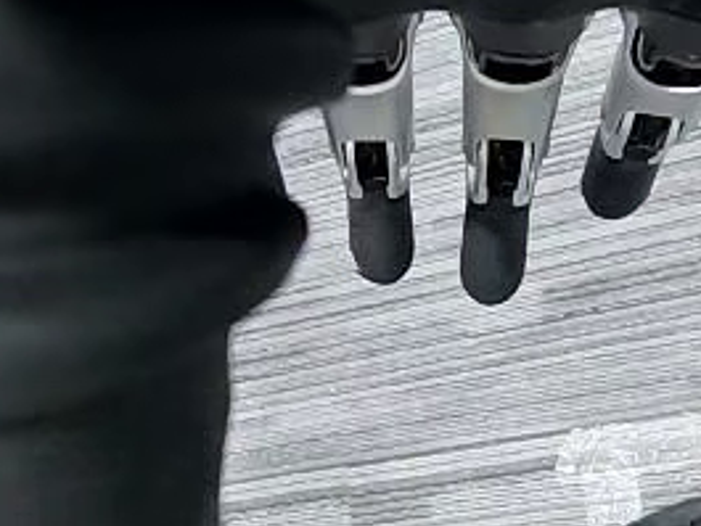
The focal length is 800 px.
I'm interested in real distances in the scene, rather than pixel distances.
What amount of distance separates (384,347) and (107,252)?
22.11 inches

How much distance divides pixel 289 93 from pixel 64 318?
1.9 cm

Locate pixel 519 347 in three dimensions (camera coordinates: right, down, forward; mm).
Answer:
(124, 61, 571)

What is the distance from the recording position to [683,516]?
1.340ft

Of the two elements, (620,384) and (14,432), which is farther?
(620,384)

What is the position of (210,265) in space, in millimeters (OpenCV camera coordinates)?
(-9, 0, 51)

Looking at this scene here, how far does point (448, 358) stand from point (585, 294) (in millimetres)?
111

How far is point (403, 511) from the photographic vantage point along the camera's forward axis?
1.879 ft

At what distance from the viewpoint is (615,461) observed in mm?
533

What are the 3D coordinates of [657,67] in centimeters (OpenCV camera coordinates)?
(4.9, -3.1, 12.4)

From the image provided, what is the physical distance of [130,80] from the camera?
0.140 ft

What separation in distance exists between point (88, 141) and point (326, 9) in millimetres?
19

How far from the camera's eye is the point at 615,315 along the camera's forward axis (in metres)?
0.55

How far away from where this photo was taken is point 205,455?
0.203 ft

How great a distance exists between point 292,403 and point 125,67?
1.949ft

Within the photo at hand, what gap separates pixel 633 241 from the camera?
560 millimetres

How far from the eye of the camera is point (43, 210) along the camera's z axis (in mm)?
45

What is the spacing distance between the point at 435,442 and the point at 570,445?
3.84 inches

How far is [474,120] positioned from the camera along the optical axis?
0.14 m

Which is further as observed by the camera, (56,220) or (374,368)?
(374,368)

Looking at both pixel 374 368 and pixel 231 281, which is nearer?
pixel 231 281
